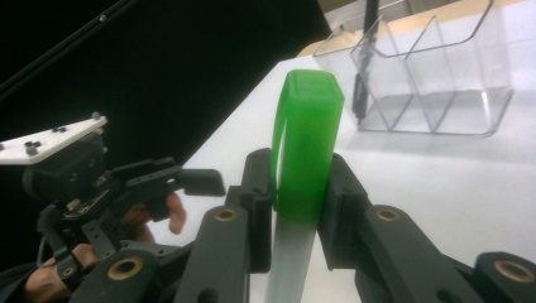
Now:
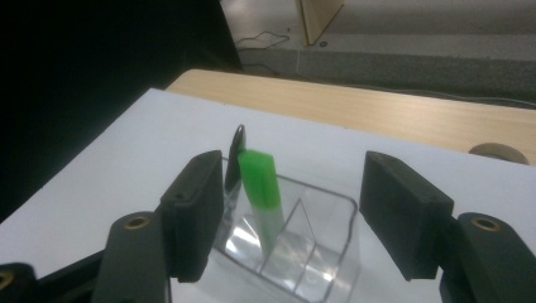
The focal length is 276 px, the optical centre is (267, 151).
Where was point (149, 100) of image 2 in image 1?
[278, 70]
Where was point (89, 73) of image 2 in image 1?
[224, 90]
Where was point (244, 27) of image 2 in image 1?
hidden
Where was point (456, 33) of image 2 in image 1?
out of view
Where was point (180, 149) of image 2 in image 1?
hidden
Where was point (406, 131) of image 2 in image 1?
out of view
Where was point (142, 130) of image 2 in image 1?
[277, 84]
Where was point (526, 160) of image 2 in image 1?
out of view
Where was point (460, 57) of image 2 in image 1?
out of view
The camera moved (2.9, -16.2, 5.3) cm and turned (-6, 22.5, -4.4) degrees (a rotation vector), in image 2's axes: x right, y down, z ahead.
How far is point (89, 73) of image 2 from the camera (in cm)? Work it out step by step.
In image 1: (224, 90)
Lens distortion: small
Without the rotation = (224, 90) rotated by (6, -22.5, 4.4) degrees = (103, 38)
Disparity in y = 38 − 73 = -35 px
Pixels from centre = 38 − 151 = -113 px
Depth = (focal length × move down − pixels from centre × move ahead) / disparity = (276 × (-16.2) − (-113) × 5.3) / (-35) = (-4471.2 − (-598.9)) / (-35) = -3872.3 / (-35) = 110.6 cm
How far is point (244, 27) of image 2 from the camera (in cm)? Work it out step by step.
In image 1: hidden, so can't triangulate
Estimated depth ≈ 223.7 cm
